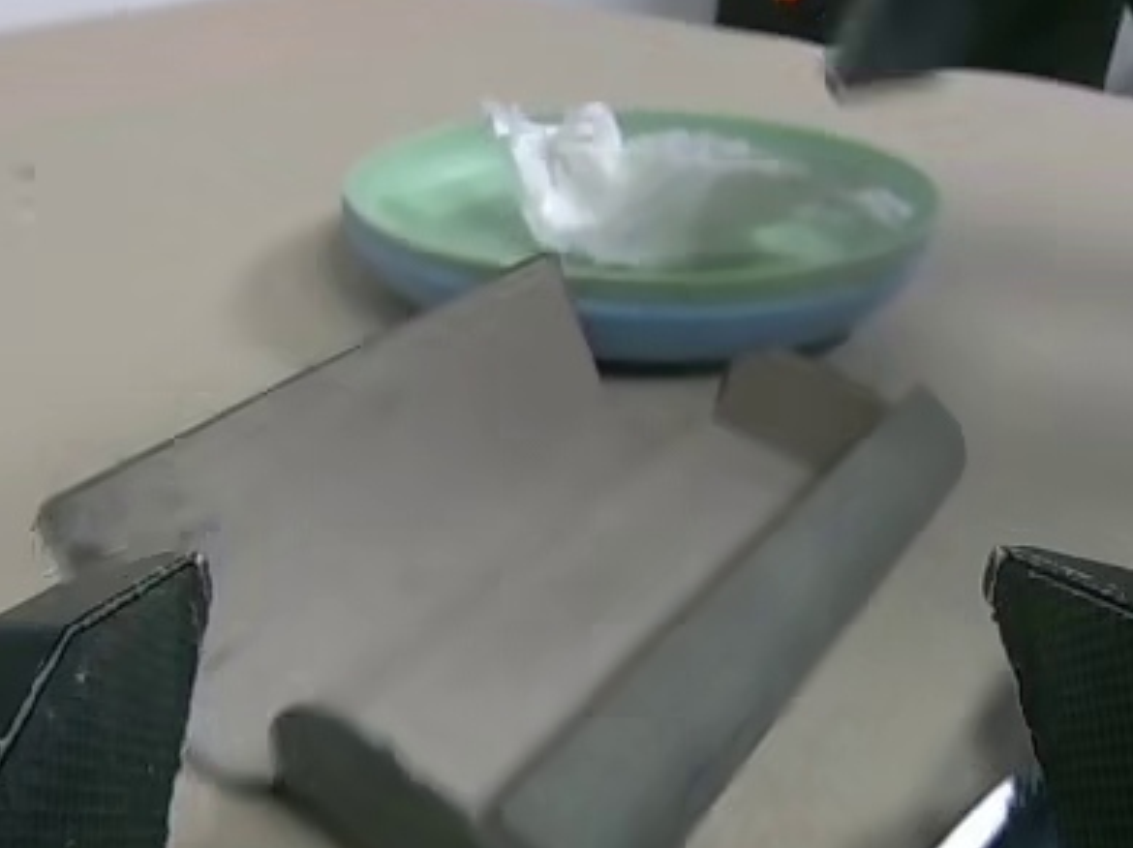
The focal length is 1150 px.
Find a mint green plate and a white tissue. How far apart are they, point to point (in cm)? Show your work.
Mint green plate: at (431, 196), depth ≈ 40.8 cm
White tissue: at (605, 196), depth ≈ 37.3 cm
Difference across the image ≈ 6.0 cm
Depth difference = 40.8 − 37.3 = 3.5 cm
Distance = √(difference across the image² + depth difference²) = √(6.0² + 3.5²) = 6.9 cm
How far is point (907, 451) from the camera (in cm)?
24.6
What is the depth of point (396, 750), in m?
0.16
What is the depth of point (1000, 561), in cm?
10.1
